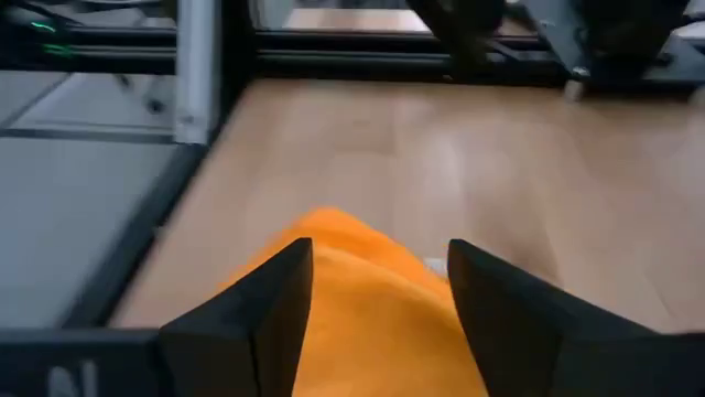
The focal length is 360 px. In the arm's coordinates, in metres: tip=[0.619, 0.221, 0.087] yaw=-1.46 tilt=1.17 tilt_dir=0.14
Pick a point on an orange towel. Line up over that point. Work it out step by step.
Orange towel: pixel (386, 343)
Spot straight below the gripper: (388, 360)
Gap right in the image ~ 0.000 m
Gap up in the image ~ 0.006 m
Image right, in the arm's axes = (cos(yaw), sin(yaw)) = (cos(-1.46), sin(-1.46)) = (0.111, -0.994)
Image up, in the arm's axes = (-sin(yaw), cos(yaw)) = (0.994, 0.111)
Move = gap right * image right + gap up * image up = 0.000 * (0.111, -0.994) + 0.006 * (0.994, 0.111) = (0.006, 0.001) m
Goal = tip + move = (0.619, 0.221) + (0.006, 0.001) = (0.625, 0.222) m
Length of the move = sqrt(0.006**2 + 0.001**2) = 0.006 m
Lined up before the move (within 0.02 m)? 0.006 < 0.02, so yes
